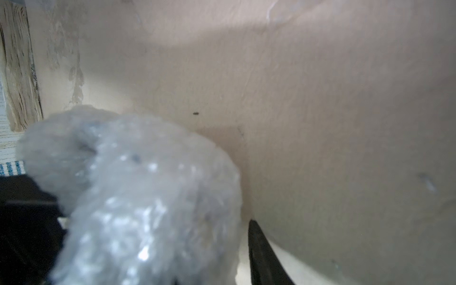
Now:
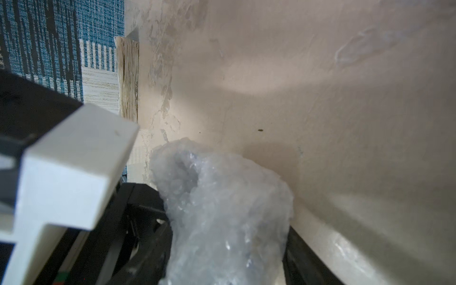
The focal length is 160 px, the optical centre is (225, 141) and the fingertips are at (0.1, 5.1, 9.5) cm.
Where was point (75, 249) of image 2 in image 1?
out of view
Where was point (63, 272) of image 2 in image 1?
out of view
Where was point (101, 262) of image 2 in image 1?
out of view
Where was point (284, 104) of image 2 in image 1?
[218, 78]
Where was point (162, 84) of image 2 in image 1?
[68, 65]
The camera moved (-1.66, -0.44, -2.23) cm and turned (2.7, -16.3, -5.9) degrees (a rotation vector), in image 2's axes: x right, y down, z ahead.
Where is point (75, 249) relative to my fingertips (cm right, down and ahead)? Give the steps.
In image 1: out of view, so can't triangulate
Estimated depth ~ 8.8 cm
Right of the camera ~ -8.2 cm
Down from the camera ~ 5.6 cm
Offset = (right, down, depth) - fingertips = (-8.2, 5.6, 8.8) - (0.1, 5.1, 9.5) = (-8.3, 0.5, -0.7) cm
Between the fingers? no
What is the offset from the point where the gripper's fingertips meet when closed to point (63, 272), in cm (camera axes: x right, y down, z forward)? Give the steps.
In image 1: out of view, so can't triangulate
Estimated depth ~ 8.1 cm
Right of the camera ~ -8.2 cm
Down from the camera ~ 6.2 cm
Offset = (right, down, depth) - fingertips = (-8.2, 6.2, 8.1) - (0.1, 5.1, 9.5) = (-8.3, 1.1, -1.4) cm
Between the fingers? no
